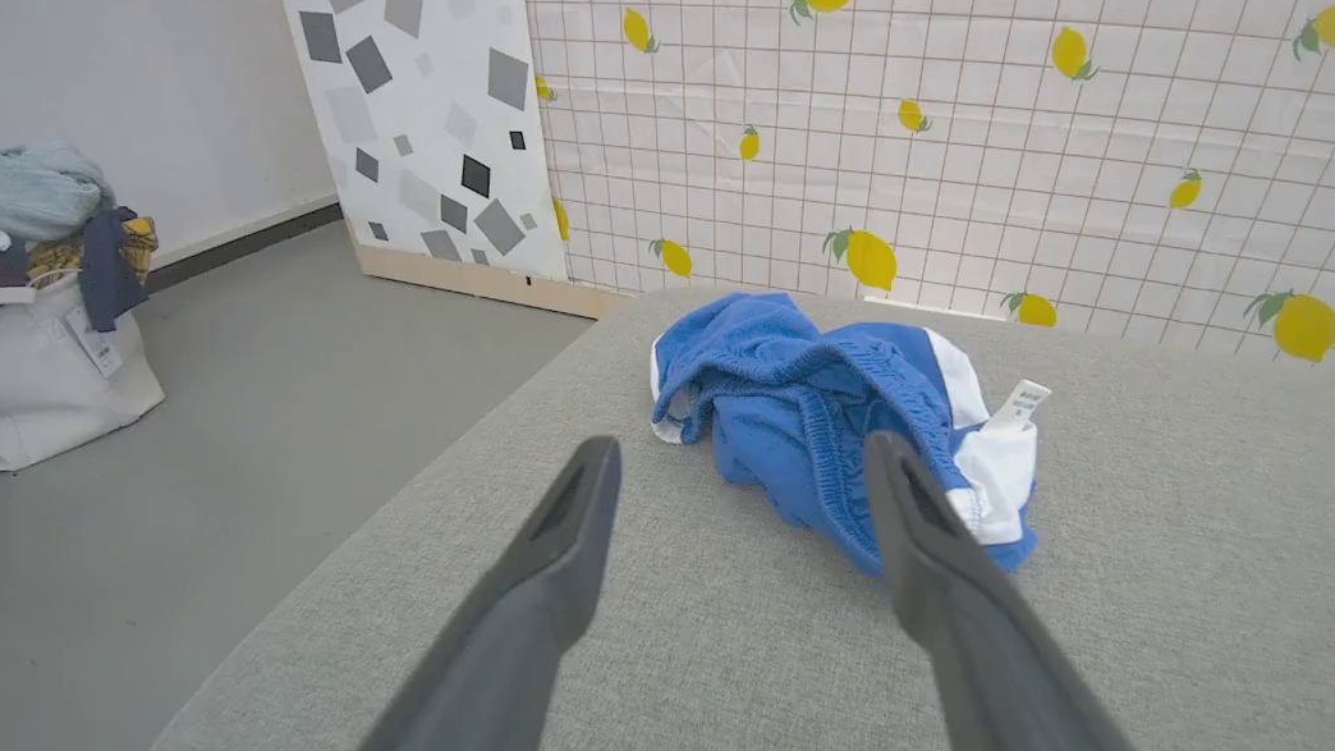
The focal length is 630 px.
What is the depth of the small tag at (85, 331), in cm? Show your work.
True size ~ 10.3 cm
Opposite edges: (70, 311), (115, 370)
Apparent size = sqrt((115 - 70)**2 + (370 - 311)**2) = 74 px
Depth = focal length * true size / apparent size = 630 * 10.3 / 74 = 87.7 cm
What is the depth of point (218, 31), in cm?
134.7
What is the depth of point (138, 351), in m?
1.015
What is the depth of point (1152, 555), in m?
0.264
